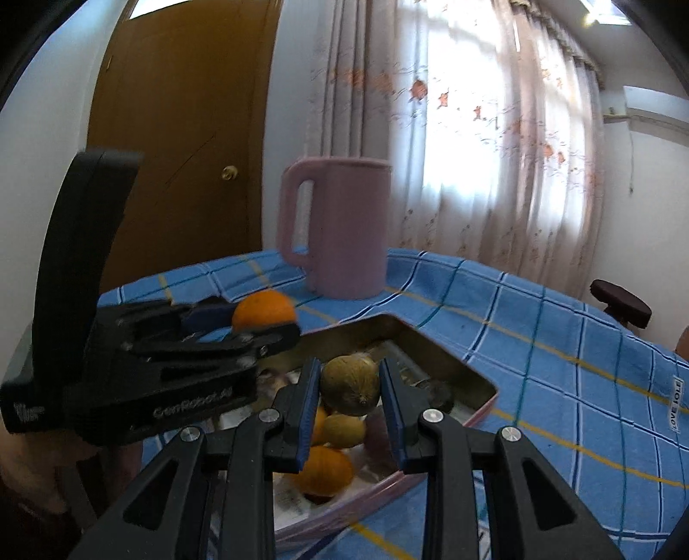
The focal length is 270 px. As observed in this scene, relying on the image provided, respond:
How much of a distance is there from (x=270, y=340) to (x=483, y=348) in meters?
0.274

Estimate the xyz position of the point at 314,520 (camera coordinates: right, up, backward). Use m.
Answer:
(-0.015, -0.104, -0.090)

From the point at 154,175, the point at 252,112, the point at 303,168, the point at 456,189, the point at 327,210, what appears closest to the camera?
the point at 303,168

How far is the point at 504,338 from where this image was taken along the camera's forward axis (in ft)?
1.037

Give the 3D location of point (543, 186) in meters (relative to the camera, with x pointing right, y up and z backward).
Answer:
(1.191, 0.666, -1.171)

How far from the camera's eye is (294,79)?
732mm

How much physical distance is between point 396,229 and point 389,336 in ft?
2.824

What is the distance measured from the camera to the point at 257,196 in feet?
3.166

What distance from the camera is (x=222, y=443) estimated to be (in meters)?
0.065

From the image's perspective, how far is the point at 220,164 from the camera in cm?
84.9

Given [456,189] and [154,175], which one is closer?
[154,175]

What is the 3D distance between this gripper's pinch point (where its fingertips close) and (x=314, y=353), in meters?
0.129

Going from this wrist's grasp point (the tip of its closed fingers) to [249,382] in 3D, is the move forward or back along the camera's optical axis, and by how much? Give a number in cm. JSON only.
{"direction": "back", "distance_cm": 3.4}

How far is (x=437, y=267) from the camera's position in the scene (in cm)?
43.9

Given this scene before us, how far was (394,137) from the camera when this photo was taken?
892 mm

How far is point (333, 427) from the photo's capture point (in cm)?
15.0

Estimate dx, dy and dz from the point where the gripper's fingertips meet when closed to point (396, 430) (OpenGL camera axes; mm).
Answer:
(14, -5, 55)

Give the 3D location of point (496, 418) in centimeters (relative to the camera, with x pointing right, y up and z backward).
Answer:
(13.8, -11.3, -19.7)

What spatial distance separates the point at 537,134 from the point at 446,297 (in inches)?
56.68

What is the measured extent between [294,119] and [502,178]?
104.0 centimetres

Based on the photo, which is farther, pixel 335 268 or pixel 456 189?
pixel 456 189

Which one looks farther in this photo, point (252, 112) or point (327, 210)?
point (252, 112)

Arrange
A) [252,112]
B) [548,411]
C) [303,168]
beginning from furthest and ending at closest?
[252,112], [303,168], [548,411]

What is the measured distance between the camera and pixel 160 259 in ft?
2.849

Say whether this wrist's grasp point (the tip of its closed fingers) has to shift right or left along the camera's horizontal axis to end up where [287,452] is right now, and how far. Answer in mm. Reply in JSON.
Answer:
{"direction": "left", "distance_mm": 18}

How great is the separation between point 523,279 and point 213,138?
3.560 feet

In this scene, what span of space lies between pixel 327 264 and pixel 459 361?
25.0 centimetres
